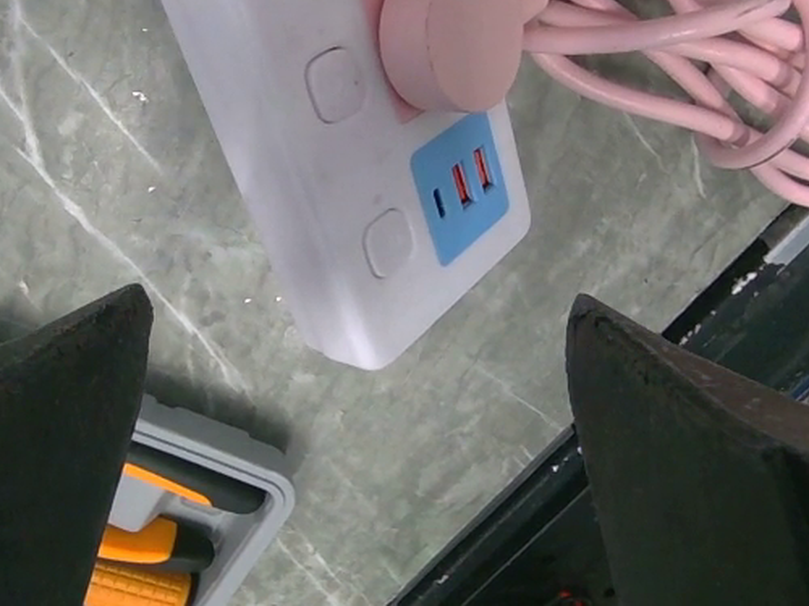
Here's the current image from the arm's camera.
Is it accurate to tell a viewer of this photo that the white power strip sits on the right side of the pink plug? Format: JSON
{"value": "no"}

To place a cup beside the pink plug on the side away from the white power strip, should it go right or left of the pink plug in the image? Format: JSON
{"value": "right"}

